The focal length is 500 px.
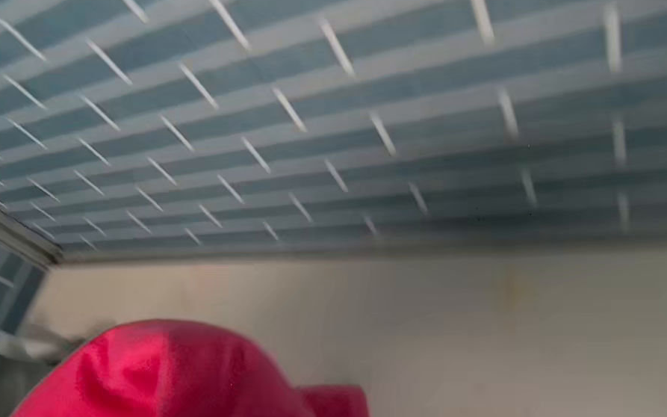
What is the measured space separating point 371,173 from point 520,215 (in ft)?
0.438

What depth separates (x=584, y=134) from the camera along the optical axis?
0.359m

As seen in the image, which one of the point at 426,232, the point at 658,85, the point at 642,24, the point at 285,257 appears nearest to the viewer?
the point at 642,24

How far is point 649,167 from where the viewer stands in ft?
1.197

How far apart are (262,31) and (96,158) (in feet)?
0.932

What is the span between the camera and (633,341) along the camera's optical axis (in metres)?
0.360

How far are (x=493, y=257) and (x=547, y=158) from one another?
0.326ft

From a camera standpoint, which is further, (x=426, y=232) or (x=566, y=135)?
(x=426, y=232)

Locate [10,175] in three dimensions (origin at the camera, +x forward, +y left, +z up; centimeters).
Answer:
(61.9, 41.0, 3.7)

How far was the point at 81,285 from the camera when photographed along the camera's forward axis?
714mm

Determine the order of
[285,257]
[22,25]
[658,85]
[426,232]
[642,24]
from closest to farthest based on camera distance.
[642,24] < [658,85] < [22,25] < [426,232] < [285,257]

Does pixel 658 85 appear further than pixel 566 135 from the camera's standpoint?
No

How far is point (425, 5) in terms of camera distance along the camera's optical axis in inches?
12.51

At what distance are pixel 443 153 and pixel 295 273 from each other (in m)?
0.212

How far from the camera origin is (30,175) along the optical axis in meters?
0.612

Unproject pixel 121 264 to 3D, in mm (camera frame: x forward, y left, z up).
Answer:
(696, 301, -76)

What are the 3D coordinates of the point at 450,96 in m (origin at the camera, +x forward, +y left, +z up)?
(0.369, -0.084, 0.074)

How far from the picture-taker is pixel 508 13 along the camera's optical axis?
1.000 feet

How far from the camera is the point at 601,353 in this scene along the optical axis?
36.4 cm

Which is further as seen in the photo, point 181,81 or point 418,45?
point 181,81

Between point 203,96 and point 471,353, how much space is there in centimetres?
29.9

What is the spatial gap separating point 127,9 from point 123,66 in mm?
59

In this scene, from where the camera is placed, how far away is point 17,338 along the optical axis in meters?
0.704
